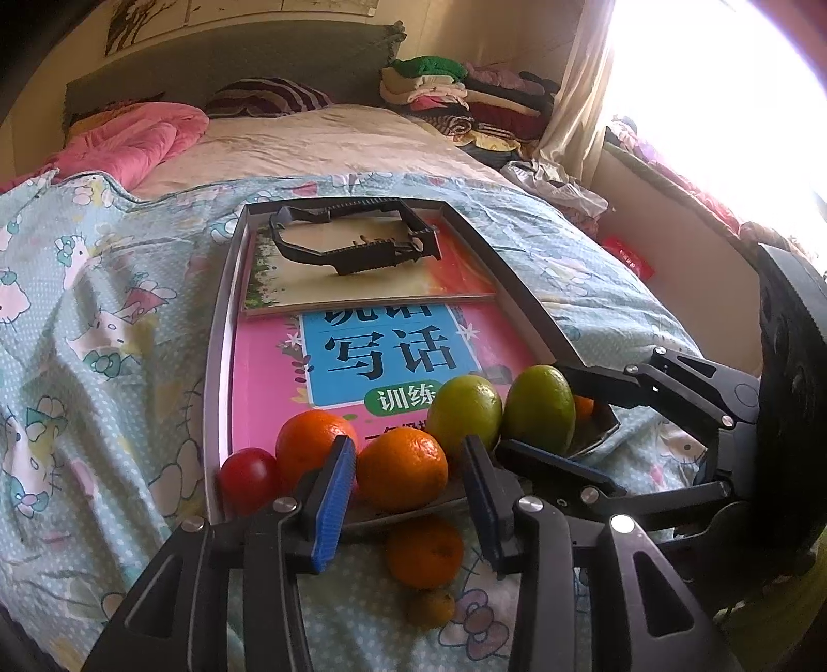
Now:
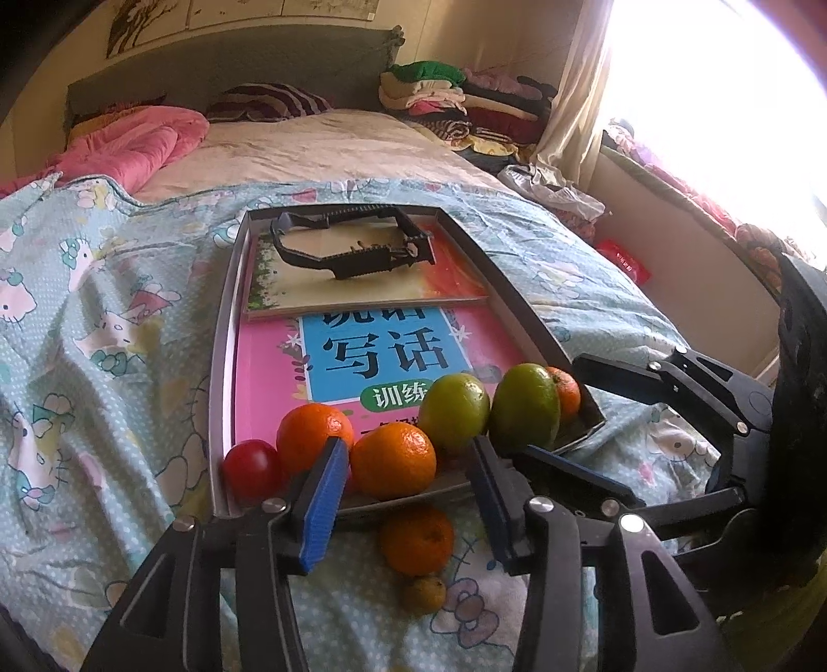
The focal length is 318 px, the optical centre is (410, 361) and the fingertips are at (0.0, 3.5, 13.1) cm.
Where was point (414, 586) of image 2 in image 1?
[422, 600]
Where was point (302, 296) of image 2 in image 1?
[302, 293]
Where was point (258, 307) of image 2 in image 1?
[256, 304]
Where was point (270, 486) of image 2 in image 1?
[269, 496]
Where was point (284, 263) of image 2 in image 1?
[284, 258]
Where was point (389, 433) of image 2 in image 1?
[394, 439]
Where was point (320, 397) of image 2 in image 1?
[321, 400]
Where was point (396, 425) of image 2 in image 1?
[402, 430]
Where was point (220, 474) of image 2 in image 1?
[216, 484]
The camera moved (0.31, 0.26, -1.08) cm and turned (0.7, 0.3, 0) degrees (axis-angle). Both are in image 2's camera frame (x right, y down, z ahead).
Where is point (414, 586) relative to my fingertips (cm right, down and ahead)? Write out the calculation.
Match in image 1: (422, 600)
Lens distortion: too large to triangulate
Depth ≈ 12.7 cm
Right of the camera ≈ 0.2 cm
Down from the camera ≈ 11.0 cm
From the fingertips = (right, down, depth) − fingertips = (0.2, 11.0, 12.7) − (0.0, 3.5, 13.1) = (0.2, 7.5, -0.4) cm
Would the fingertips close on that exact spot? no
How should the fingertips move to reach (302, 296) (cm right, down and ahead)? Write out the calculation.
Match in image 1: (302, 293)
Lens distortion: small
Without the rotation = (302, 293) rotated by (-0.7, -0.3, 0) degrees = (300, 297)
Parallax in x = 300 − 302 = -2 px, too small to triangulate
Depth ≈ 23.2 cm
Right of the camera ≈ -8.4 cm
Down from the camera ≈ -5.0 cm
From the fingertips = (right, down, depth) − fingertips = (-8.4, -5.0, 23.2) − (0.0, 3.5, 13.1) = (-8.4, -8.5, 10.1) cm
Would the fingertips close on that exact spot? no
